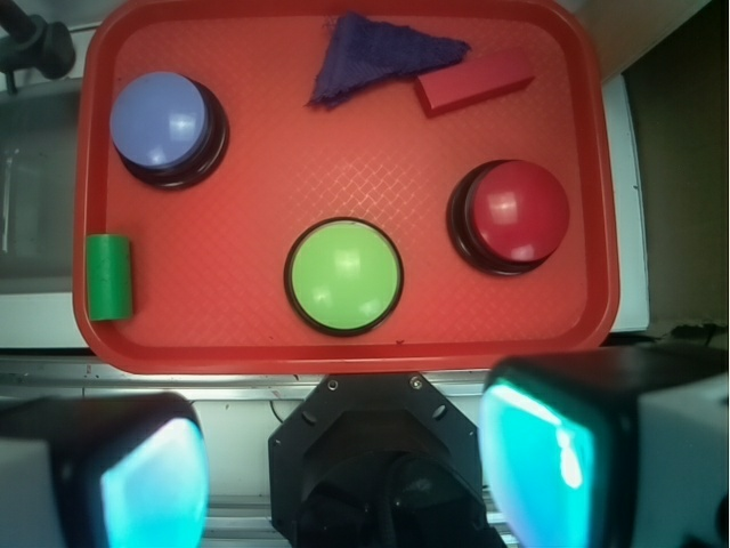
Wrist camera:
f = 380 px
Prompt: Distance between the tray at (342, 354) and the red button at (519, 209) please
Measure in mm.
Response: ~158 millimeters

Prompt: Distance between the spot at (623, 273) and the spot at (603, 191) please
Measure in mm.
Response: ~74 millimeters

Prompt: Distance between the spot at (724, 249) and the spot at (453, 254) please
Measure in mm.
Response: ~190 millimeters

Prompt: Distance between the spot at (462, 441) and the spot at (564, 248) please
Measure in mm.
Response: ~168 millimeters

Prompt: The spot at (432, 164) and the red button at (519, 209): which of them is farther from the lens?
Response: the spot at (432, 164)

Prompt: Tell me the distance from the camera to the spot at (724, 249). Measure in mm.
Response: ~234 millimeters

